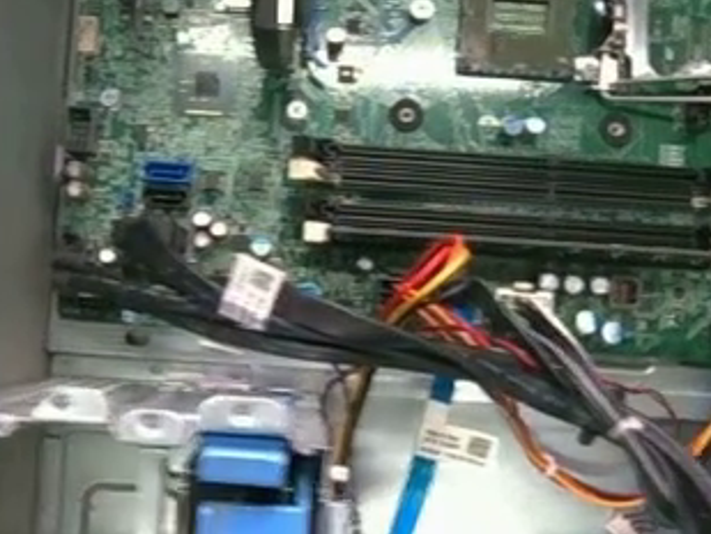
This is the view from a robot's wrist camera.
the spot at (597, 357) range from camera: 33.0 centimeters
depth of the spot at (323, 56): 32.6 centimeters
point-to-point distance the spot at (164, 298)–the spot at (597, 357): 15.8 centimeters
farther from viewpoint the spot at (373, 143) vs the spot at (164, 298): The spot at (373, 143)
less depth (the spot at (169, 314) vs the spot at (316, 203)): The spot at (169, 314)
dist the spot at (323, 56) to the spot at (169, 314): 11.7 centimeters
